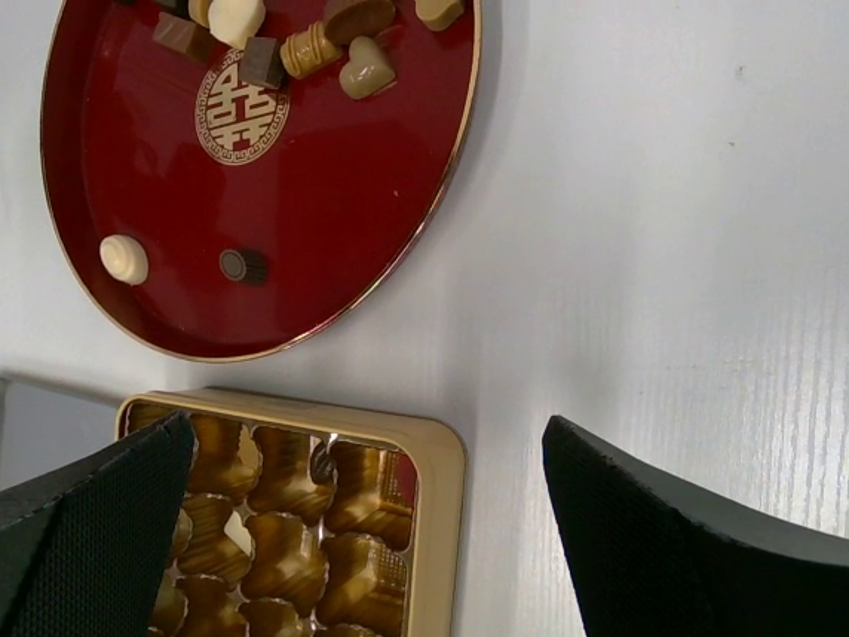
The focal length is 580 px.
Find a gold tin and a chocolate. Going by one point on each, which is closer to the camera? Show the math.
Gold tin: at (312, 608), depth ≈ 26.4 cm
Chocolate: at (260, 70), depth ≈ 31.1 cm
Comparison: 26.4 < 31.1
Answer: gold tin
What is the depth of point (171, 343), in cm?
34.3
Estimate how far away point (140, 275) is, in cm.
37.1
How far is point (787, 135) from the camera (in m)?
0.226
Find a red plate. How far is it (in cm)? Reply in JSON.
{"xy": [325, 186], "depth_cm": 31.4}
